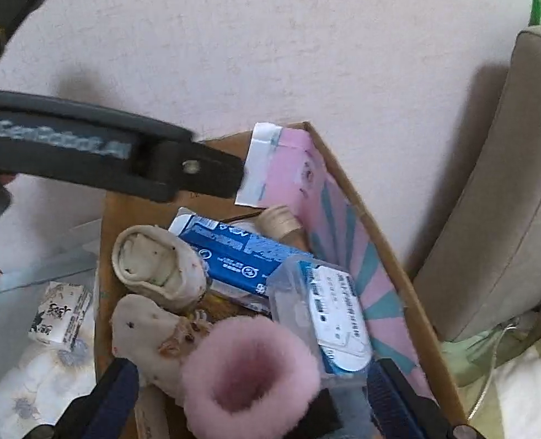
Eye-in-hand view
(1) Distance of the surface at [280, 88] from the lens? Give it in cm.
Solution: It's about 24cm away.
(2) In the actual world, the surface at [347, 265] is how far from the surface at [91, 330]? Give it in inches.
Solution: I get 9in.
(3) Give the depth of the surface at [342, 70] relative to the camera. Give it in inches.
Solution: About 10in.
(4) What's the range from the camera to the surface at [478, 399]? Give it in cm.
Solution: 32cm.
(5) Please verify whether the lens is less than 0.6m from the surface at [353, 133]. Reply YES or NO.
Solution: YES
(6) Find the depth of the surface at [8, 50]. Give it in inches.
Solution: About 6in from the camera.
